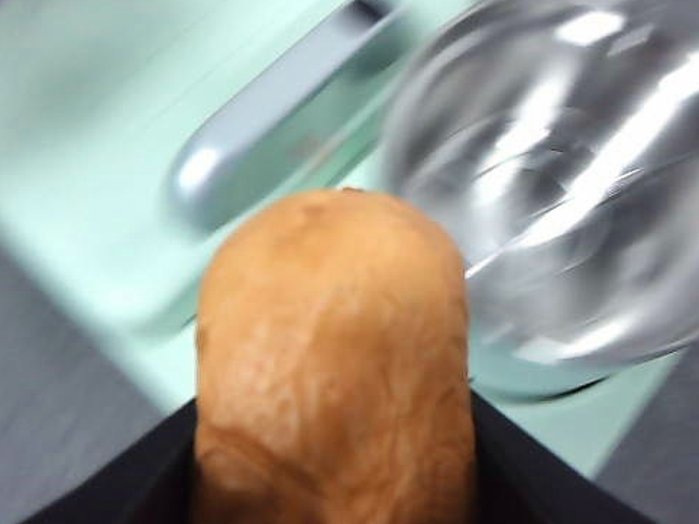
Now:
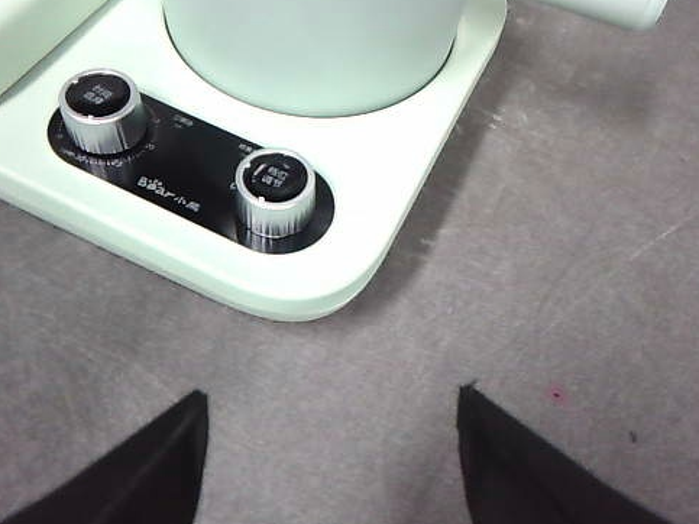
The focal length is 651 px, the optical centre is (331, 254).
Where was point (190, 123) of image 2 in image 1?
hidden
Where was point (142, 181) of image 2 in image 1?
hidden
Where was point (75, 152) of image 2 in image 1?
hidden
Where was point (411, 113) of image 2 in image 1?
[584, 408]
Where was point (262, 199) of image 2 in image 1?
hidden
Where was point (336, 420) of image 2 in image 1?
out of view
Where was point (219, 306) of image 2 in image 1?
out of view
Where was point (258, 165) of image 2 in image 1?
hidden
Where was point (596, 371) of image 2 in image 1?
out of view
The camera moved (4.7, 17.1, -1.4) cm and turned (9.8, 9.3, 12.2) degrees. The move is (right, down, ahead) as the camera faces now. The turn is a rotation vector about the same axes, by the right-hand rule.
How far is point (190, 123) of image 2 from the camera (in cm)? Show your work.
In image 1: hidden, so can't triangulate
Depth by eye ≈ 30.3 cm
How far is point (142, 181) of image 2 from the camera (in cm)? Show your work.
In image 1: hidden, so can't triangulate
Depth by eye ≈ 28.3 cm
